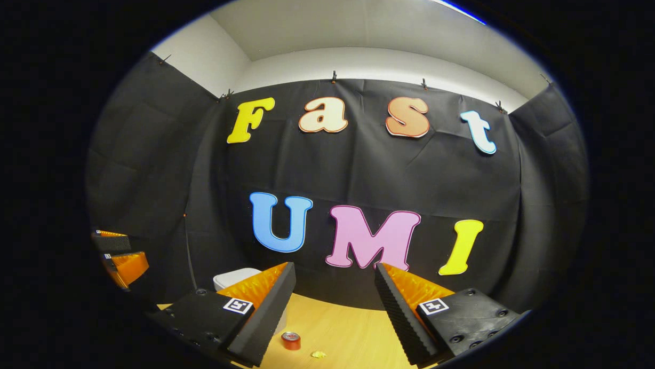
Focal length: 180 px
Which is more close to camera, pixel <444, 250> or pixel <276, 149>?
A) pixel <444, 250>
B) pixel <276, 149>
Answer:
A
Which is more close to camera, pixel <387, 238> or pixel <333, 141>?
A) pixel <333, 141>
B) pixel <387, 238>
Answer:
B
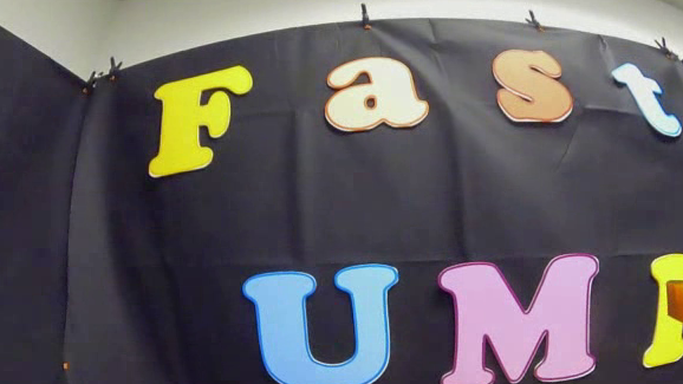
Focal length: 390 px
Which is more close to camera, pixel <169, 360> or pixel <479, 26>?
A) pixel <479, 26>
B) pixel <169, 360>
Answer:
B
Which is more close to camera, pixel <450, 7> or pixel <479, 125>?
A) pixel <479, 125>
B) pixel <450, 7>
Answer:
A
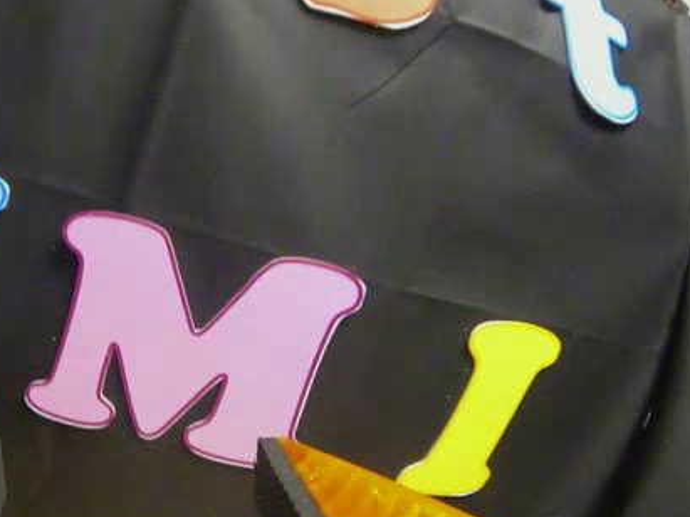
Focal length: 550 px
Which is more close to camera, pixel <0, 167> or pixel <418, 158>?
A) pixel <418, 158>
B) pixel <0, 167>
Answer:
B
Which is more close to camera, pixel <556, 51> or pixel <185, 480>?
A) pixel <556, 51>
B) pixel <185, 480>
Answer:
B
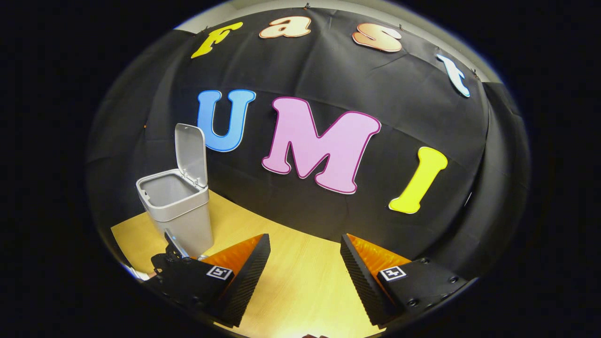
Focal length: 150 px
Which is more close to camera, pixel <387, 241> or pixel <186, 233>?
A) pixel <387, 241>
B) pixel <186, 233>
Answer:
B
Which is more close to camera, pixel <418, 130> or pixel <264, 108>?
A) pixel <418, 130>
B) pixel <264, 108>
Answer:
A
